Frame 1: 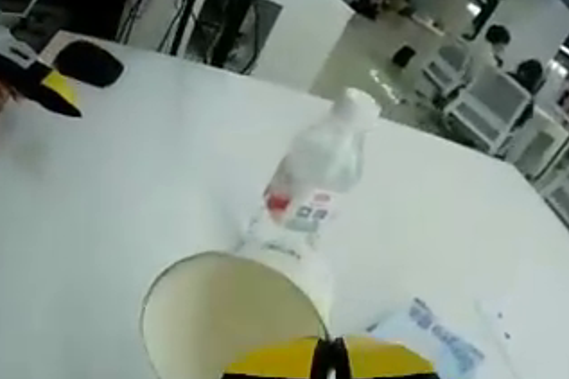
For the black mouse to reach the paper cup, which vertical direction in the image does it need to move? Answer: Down.
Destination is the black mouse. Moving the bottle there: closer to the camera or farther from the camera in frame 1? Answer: Farther.
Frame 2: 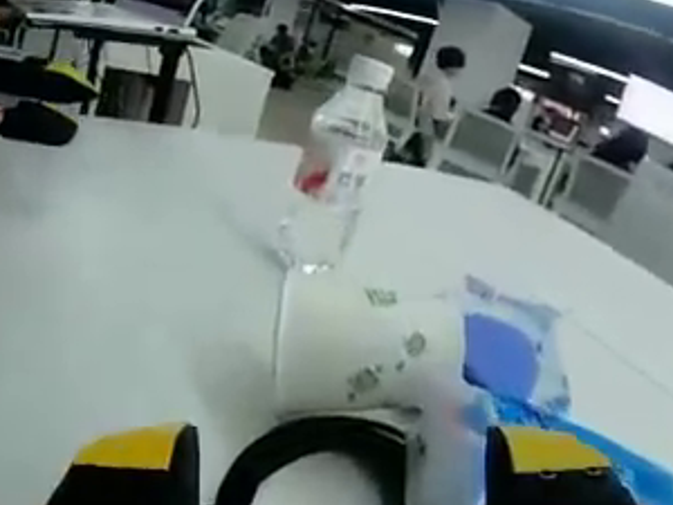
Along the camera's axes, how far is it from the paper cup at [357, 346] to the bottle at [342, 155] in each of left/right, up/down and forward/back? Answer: Left: 0.4 cm, then up: 10.4 cm, then forward: 14.4 cm.
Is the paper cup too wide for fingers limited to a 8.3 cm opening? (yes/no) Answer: No.
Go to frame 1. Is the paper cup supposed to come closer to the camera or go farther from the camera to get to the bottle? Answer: Farther.
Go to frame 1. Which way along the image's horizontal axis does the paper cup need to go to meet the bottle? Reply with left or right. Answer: Right.
